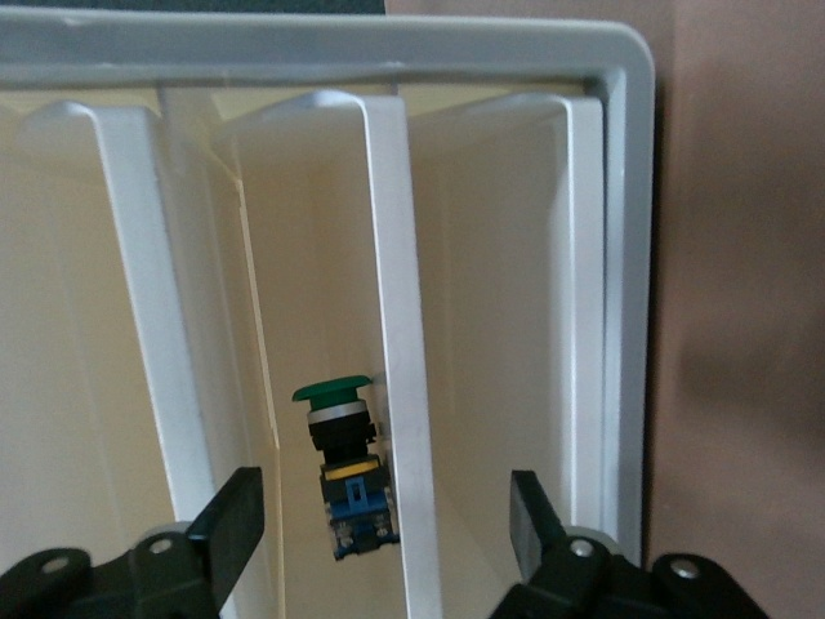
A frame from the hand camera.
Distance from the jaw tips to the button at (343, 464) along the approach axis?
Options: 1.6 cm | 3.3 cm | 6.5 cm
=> 6.5 cm
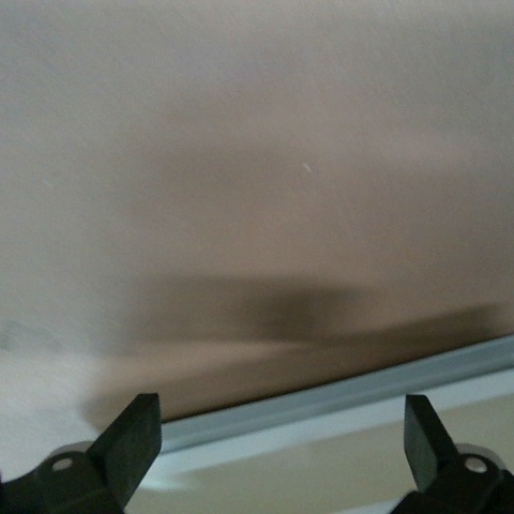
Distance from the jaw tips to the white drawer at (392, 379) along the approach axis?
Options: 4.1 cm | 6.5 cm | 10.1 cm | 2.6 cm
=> 4.1 cm
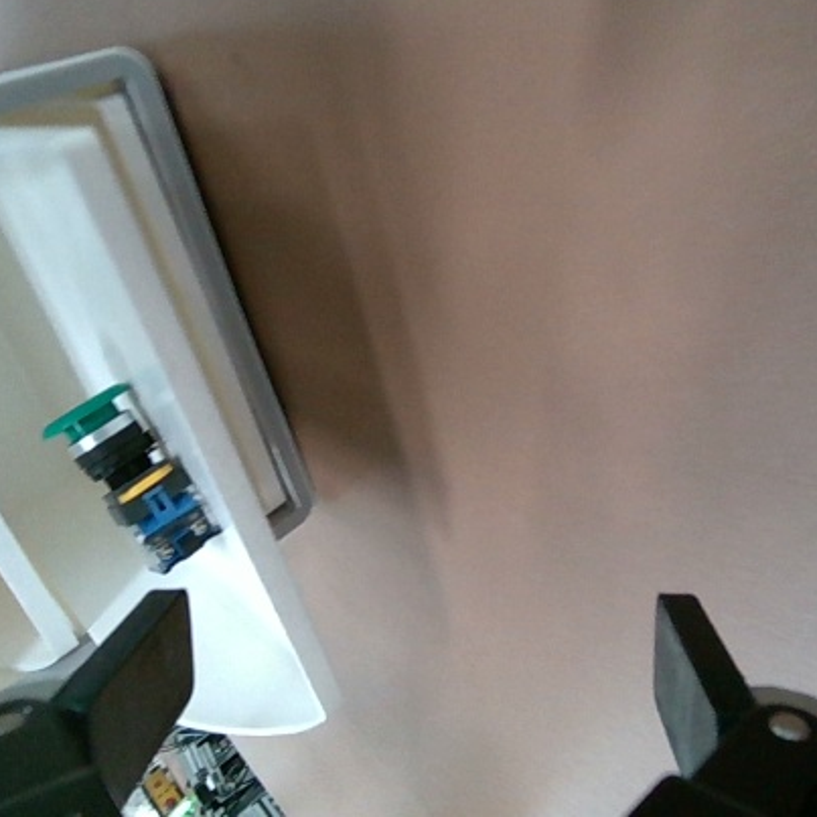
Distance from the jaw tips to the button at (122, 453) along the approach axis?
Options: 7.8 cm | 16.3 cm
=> 16.3 cm
